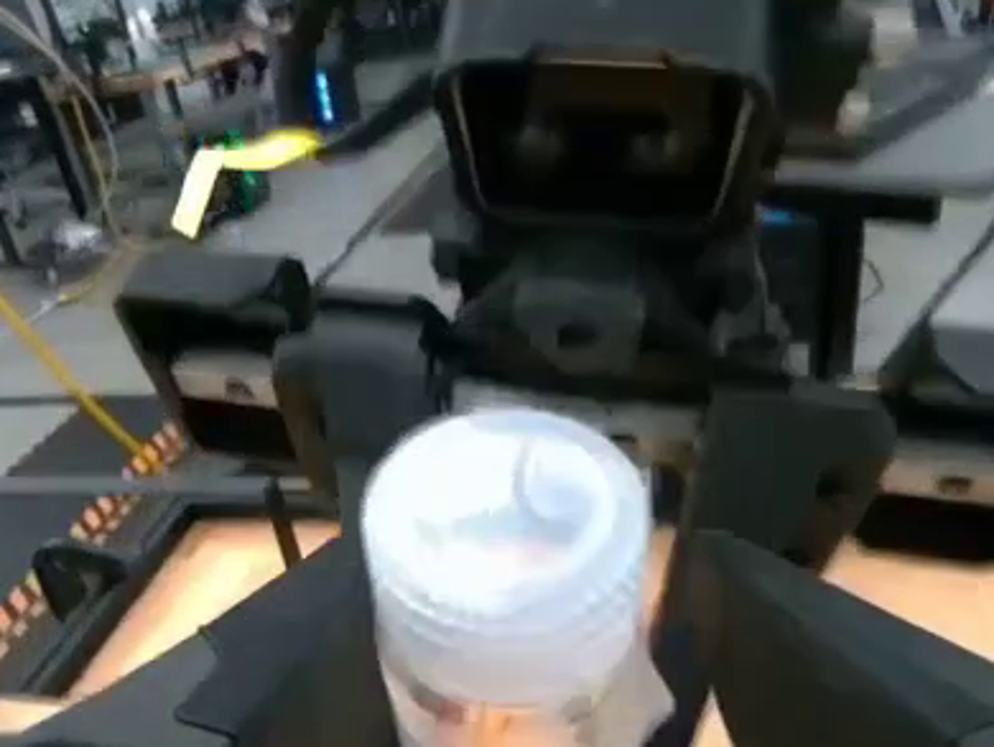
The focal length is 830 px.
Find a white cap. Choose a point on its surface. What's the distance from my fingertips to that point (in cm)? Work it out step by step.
Where the fingertips would meet: pixel (531, 578), depth ≈ 11.0 cm
White cap: pixel (508, 511), depth ≈ 8.9 cm
Ahead = object depth - fingertip depth = 8.9 - 11.0 = -2.1 cm
Right of the fingertips ≈ -0.4 cm
Down from the fingertips ≈ -1.1 cm
Straight-line distance = √(ahead² + right² + down²) = √((-2.1)² + (-0.4)² + (-1.1)²) = 2.4 cm
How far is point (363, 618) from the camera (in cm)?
9.5
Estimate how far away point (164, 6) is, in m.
4.670
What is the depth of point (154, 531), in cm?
57.2
